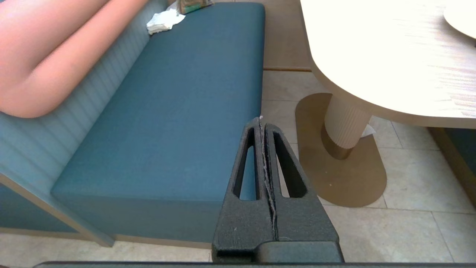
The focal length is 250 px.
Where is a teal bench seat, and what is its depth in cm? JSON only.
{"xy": [141, 183], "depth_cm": 59.2}
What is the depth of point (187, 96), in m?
0.802
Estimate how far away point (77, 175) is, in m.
0.618
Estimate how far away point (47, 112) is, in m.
0.544
